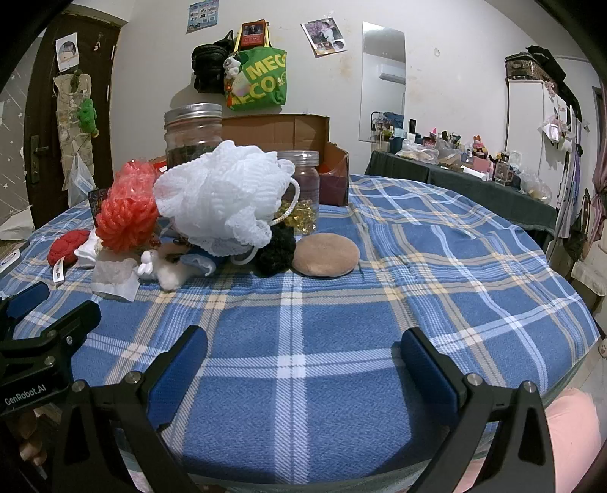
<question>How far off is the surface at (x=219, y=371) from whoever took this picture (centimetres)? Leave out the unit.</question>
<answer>9.3</answer>
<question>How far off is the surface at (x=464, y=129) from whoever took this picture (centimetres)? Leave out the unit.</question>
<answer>117.4</answer>
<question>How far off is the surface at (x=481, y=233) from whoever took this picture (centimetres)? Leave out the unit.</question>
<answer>25.3</answer>
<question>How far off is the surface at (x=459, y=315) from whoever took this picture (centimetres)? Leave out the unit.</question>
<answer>12.3</answer>
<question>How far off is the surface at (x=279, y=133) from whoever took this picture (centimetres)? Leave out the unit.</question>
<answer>46.9</answer>
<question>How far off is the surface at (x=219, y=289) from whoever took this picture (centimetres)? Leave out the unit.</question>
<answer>14.6</answer>
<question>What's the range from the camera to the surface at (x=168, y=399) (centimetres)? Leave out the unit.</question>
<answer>6.4</answer>
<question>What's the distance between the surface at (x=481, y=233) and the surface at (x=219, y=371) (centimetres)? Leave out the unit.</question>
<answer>33.9</answer>
